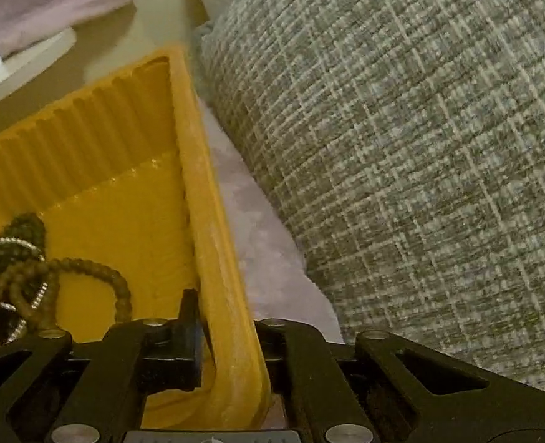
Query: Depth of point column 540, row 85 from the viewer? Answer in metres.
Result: 0.131 metres
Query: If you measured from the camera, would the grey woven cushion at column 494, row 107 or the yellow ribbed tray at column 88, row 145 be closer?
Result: the grey woven cushion
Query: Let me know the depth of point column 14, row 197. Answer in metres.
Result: 0.312 metres
